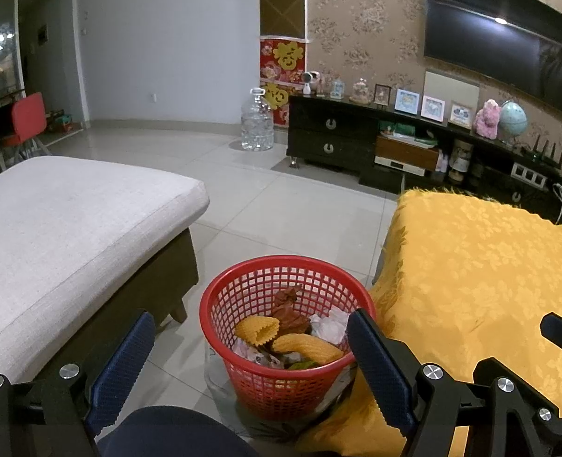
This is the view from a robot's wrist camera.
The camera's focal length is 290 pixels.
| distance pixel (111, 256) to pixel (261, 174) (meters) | 1.3 |
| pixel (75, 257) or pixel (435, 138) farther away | pixel (435, 138) |
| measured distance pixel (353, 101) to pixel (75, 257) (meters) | 1.5 |
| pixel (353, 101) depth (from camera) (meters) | 1.4 |
